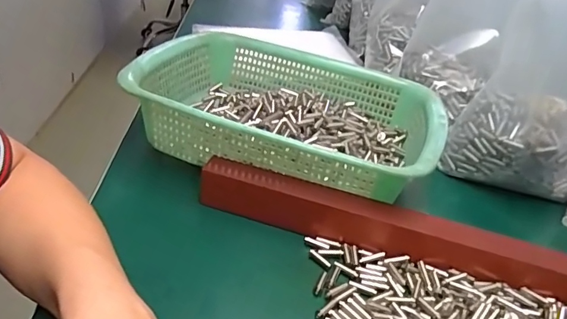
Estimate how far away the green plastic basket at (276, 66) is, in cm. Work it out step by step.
Opposite edges: (117, 78), (445, 144)
True span ≈ 35.0 cm
Span in the image = √((445 - 117)² + (144 - 78)²) = 335 px
Focal length ≈ 460 px
Distance from the camera = focal length · true span / span in the image = 460 · 35.0 / 335 = 48.1 cm
